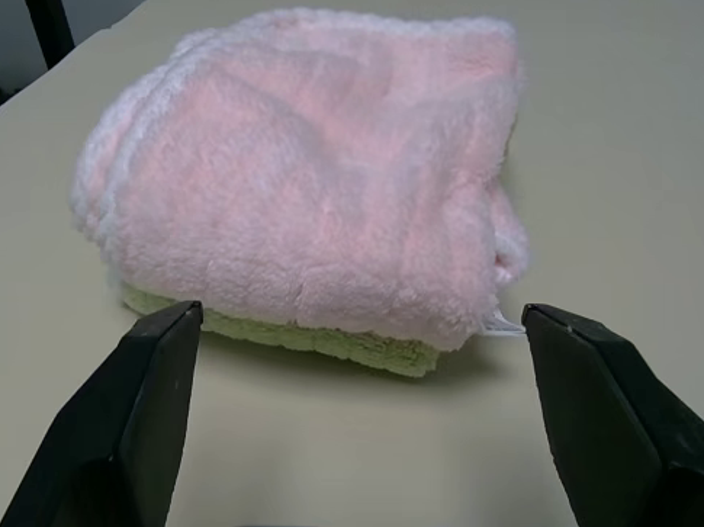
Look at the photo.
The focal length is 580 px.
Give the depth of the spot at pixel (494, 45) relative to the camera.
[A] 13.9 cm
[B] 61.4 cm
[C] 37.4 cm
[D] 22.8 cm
D
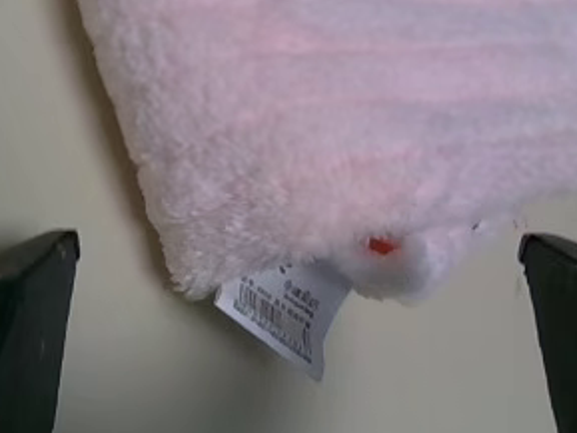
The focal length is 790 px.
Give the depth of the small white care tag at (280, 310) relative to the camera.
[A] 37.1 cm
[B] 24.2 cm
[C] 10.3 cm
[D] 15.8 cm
D
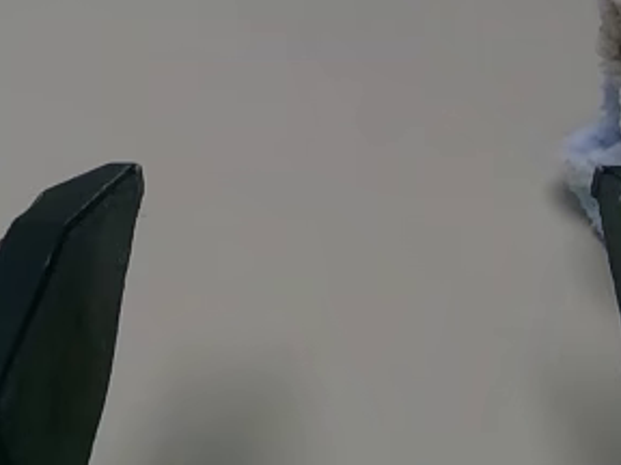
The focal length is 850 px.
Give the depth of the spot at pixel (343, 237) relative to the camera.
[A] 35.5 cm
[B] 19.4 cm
B
